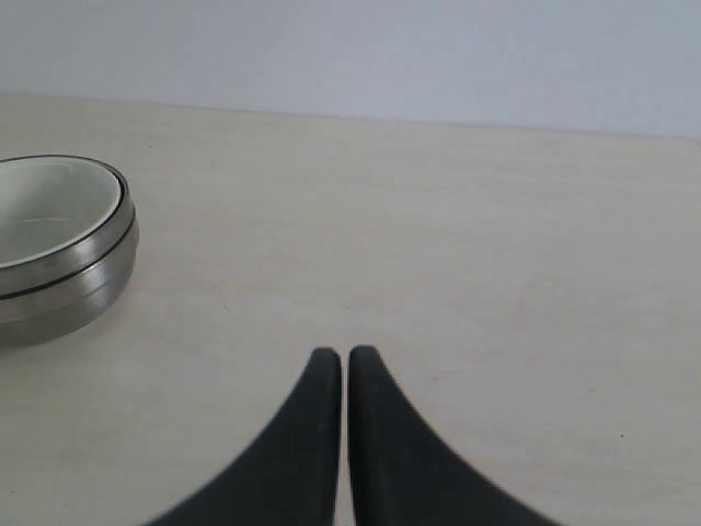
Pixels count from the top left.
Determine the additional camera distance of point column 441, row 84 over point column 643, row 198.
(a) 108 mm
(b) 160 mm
a
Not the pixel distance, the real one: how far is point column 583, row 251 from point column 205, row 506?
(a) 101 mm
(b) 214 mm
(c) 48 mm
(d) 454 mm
d
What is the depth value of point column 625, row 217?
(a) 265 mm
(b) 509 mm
b
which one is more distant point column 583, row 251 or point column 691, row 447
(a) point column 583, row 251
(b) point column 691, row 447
a
